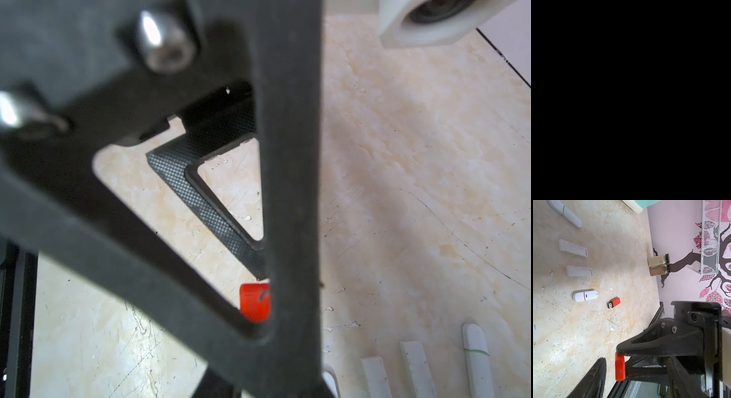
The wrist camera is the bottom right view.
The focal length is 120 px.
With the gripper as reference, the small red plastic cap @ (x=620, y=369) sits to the left.
